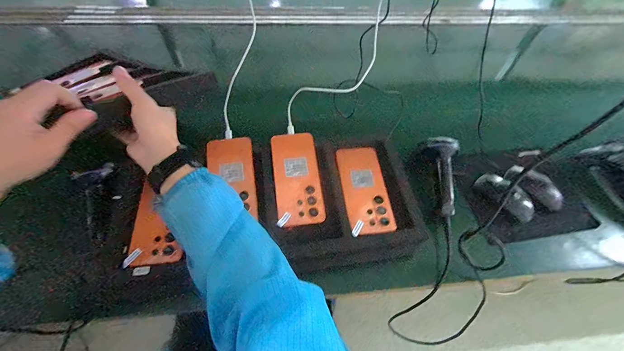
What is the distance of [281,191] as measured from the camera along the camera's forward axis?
0.462m

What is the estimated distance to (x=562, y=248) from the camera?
1.698ft

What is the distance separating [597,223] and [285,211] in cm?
58.6

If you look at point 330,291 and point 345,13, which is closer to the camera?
point 330,291

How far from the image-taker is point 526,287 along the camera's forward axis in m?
1.092

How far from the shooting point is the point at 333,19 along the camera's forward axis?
2.784 ft

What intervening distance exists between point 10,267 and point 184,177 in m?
0.213

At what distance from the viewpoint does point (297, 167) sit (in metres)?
0.486

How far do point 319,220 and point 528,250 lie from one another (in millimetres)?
411

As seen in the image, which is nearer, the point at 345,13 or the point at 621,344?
the point at 345,13

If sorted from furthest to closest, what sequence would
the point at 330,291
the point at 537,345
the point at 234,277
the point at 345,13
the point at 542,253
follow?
the point at 537,345
the point at 345,13
the point at 542,253
the point at 330,291
the point at 234,277

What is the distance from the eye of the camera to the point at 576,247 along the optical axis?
1.685 feet

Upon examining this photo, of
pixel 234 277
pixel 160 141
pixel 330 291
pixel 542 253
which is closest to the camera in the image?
pixel 234 277

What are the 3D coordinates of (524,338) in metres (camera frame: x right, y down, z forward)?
(0.792, 0.608, 1.025)

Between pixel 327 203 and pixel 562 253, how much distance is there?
45.9cm

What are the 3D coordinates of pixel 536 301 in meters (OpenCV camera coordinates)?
(0.870, 0.489, 1.067)

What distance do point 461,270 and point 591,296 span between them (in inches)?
41.70

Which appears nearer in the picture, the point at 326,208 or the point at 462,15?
the point at 326,208

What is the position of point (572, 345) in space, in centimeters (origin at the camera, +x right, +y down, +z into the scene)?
(96.7, 63.0, 101.9)

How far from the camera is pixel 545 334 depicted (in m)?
1.027

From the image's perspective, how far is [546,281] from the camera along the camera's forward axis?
42.35 inches

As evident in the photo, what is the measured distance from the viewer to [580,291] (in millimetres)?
1067

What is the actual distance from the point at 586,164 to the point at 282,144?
626 mm
